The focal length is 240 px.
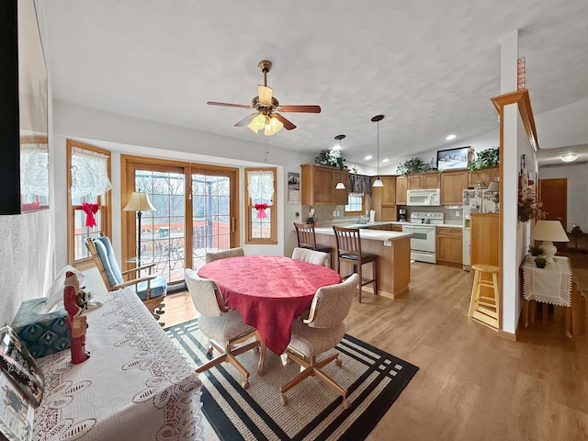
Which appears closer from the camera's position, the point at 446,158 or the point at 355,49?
the point at 355,49

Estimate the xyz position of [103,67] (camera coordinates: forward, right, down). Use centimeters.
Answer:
(203, -159, -127)

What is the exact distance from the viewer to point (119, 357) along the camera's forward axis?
855 millimetres

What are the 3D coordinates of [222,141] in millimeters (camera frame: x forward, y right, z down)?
(3652, -1068, -1192)

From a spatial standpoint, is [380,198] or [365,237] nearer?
[365,237]

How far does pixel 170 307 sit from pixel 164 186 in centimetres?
173

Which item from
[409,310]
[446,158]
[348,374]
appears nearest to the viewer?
[348,374]

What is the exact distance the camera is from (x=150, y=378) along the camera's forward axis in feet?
2.48

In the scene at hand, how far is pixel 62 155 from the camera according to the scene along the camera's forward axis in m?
2.45

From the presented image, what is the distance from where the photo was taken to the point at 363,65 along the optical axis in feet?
7.97

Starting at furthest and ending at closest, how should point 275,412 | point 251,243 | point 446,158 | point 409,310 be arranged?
point 446,158 > point 251,243 > point 409,310 > point 275,412

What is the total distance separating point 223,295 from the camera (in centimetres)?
180

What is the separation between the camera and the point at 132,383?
73cm

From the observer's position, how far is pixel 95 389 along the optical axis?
718 mm

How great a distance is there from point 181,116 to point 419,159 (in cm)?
534

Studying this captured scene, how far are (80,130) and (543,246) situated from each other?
5162mm

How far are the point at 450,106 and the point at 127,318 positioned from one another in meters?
4.55

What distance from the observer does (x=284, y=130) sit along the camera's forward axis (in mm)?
3793

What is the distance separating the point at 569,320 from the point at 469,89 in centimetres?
286

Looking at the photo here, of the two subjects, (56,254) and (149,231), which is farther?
(149,231)

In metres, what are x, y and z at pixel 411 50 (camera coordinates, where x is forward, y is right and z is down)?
(2.27, 1.09, -1.59)

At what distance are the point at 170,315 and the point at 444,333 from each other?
309 centimetres

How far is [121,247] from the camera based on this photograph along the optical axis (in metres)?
3.26
